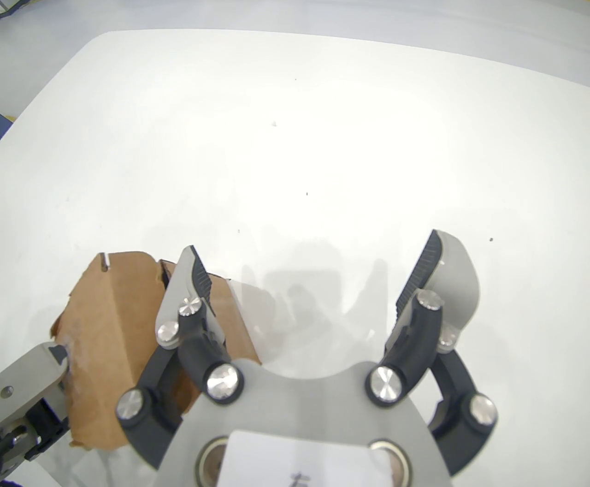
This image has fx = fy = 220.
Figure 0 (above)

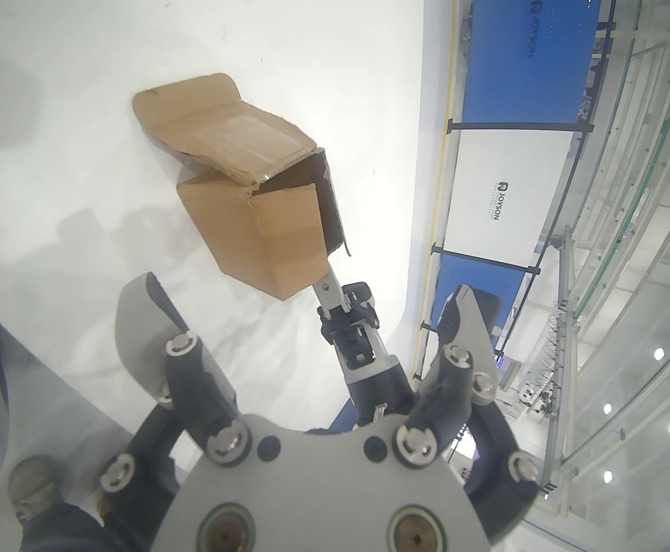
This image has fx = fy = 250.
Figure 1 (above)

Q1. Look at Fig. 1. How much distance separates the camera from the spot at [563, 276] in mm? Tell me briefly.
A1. It's roughly 4490 millimeters from the lens.

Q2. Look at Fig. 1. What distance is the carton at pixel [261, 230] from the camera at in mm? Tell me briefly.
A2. The camera is 147 millimeters from the carton at pixel [261, 230].

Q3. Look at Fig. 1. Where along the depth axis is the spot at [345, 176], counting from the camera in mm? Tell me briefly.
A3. Somewhere near 339 millimeters.

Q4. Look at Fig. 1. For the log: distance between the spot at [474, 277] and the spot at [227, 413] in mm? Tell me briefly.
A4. Straight line: 3672 millimeters.

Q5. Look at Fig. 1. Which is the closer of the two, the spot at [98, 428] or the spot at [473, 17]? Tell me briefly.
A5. The spot at [98, 428] is closer.

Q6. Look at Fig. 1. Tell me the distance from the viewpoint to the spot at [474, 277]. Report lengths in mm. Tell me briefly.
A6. 3184 millimeters from the camera.

